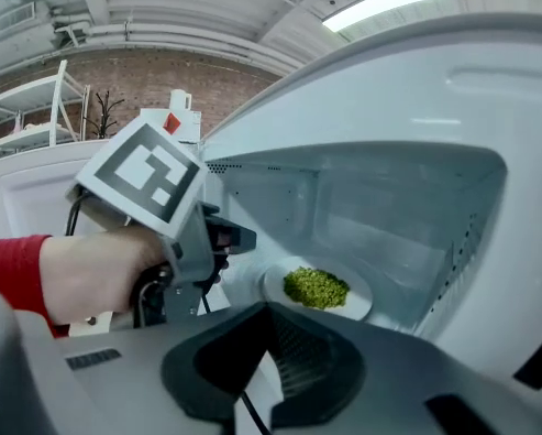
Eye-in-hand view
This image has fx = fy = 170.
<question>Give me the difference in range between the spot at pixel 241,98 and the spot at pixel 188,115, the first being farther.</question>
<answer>70.1 centimetres</answer>
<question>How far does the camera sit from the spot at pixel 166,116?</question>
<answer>104.4 centimetres</answer>
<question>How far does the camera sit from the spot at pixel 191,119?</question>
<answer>115.5 centimetres</answer>
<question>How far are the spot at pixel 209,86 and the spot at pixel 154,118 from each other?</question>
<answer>101.0 centimetres</answer>
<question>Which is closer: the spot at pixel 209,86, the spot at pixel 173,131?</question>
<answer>the spot at pixel 173,131</answer>
